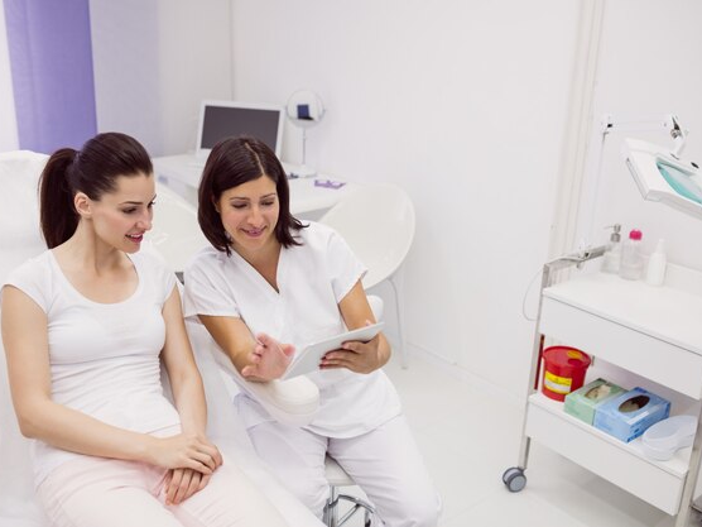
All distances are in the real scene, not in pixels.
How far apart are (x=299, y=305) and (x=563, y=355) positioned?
956mm

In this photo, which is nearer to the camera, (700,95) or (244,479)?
(244,479)

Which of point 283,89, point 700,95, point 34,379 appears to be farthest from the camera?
point 283,89

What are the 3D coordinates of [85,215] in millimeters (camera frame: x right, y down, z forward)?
(-511, -92, 1427)

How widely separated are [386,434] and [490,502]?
77 centimetres

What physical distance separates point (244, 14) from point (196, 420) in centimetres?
270

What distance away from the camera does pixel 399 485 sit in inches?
61.0

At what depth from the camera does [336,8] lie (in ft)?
10.2

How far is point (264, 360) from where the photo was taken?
143 cm

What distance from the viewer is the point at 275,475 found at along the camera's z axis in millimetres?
1525

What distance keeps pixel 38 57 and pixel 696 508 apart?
2.88m

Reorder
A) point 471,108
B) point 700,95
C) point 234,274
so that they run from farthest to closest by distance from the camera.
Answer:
point 471,108
point 700,95
point 234,274

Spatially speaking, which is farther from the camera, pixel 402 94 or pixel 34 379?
pixel 402 94

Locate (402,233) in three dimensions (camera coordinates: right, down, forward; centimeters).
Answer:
(20, -12, 283)

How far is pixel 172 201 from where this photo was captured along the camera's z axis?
2834mm

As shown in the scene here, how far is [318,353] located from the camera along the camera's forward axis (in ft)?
4.55

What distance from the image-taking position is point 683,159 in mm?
1985

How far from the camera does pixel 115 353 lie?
1.45 m

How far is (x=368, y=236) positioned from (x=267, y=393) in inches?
62.1

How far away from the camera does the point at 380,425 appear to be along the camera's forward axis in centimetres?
163

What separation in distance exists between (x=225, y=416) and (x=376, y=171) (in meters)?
1.70

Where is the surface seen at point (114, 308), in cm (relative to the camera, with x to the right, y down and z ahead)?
(-46, 9, 145)

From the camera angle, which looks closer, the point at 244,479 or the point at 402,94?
the point at 244,479
